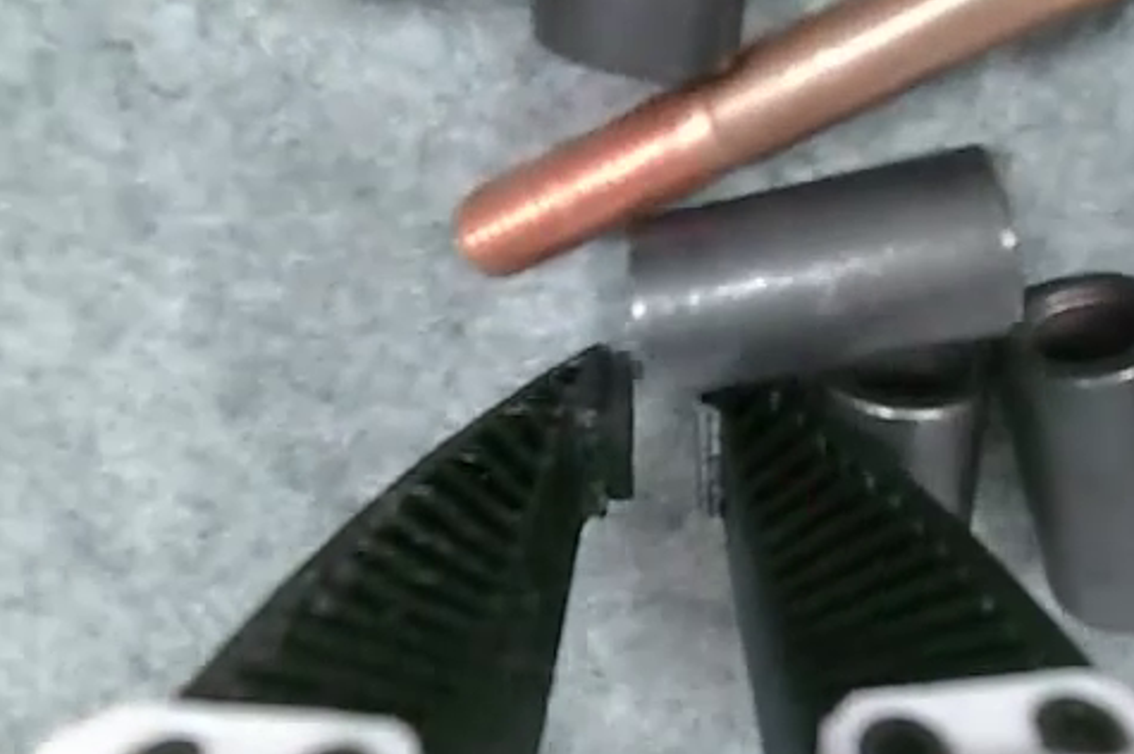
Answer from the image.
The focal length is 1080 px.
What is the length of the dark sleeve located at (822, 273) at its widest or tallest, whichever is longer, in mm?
35 mm
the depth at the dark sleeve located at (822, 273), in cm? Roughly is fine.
10 cm
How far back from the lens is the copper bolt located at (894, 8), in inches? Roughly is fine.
4 in
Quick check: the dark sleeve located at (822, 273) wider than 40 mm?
no
